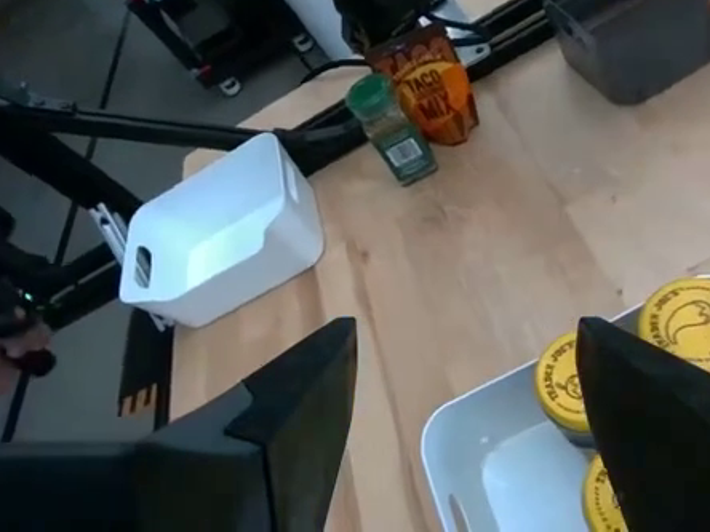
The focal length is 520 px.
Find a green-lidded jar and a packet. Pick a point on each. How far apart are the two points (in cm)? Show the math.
Green-lidded jar: pixel (371, 99), depth ≈ 44.4 cm
Packet: pixel (418, 58), depth ≈ 46.2 cm
Offset in the image plane ≈ 5.8 cm
Depth offset = 46.2 - 44.4 = 1.8 cm
Total distance = √(offset in the image plane² + depth offset²) = √(5.8² + 1.8²) = 6.1 cm
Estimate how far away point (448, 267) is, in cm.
45.0
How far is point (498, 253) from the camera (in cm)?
43.6
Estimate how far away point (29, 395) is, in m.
2.030
